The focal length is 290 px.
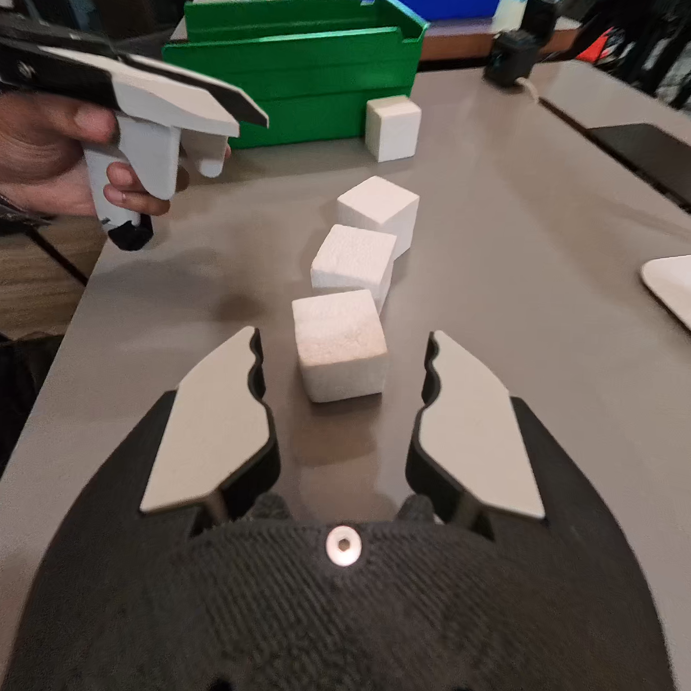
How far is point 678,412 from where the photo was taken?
18.4 cm

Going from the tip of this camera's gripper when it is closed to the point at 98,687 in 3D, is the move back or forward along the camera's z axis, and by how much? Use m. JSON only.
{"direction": "back", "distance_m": 0.109}

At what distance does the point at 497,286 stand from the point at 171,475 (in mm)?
259

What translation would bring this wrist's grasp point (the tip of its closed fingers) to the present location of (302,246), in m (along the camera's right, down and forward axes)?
(-0.041, -0.088, 0.132)

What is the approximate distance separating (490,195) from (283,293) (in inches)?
10.02

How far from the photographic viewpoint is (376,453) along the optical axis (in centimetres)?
17.4

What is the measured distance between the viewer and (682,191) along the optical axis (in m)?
0.32

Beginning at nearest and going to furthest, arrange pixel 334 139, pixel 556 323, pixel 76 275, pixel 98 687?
1. pixel 98 687
2. pixel 556 323
3. pixel 334 139
4. pixel 76 275

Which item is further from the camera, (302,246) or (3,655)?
(302,246)

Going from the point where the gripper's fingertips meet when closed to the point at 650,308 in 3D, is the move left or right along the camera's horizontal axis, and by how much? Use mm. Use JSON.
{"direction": "right", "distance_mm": 242}

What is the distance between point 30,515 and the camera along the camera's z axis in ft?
0.52

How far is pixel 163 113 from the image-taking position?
0.15 metres

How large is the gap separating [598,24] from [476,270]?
2797mm

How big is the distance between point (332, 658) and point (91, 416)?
0.22 m

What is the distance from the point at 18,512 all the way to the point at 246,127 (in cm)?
42.2

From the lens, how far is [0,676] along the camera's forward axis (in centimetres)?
12.6

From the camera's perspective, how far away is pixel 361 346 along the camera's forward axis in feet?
0.51

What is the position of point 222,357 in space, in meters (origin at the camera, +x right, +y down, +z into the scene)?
(-0.044, 0.004, 0.104)

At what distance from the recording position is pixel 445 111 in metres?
0.44

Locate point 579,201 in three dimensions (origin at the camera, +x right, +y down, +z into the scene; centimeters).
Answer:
(24.9, -15.3, 30.9)

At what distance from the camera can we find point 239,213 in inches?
12.09

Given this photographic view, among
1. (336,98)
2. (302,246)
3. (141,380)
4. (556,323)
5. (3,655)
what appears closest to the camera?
(3,655)

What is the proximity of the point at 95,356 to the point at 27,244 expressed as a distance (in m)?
1.89

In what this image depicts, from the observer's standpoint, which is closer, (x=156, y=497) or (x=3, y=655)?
(x=156, y=497)

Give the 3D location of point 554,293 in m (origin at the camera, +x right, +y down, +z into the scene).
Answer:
(0.173, -0.043, 0.240)

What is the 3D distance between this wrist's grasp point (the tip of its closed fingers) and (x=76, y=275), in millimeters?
1288

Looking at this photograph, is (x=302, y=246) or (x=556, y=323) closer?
(x=556, y=323)
